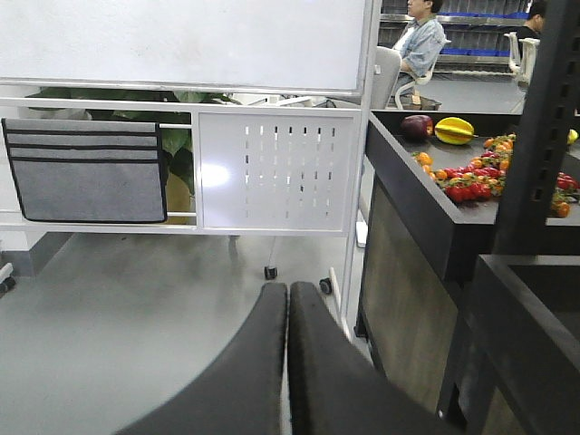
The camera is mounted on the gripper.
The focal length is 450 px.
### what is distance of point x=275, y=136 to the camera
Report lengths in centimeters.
approx. 124 centimeters

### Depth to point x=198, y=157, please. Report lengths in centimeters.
approx. 126 centimeters

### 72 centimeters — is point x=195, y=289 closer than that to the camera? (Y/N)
N

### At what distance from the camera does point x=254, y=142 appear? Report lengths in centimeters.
approx. 125 centimeters

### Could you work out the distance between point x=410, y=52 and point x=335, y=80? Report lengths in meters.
approx. 2.32 meters

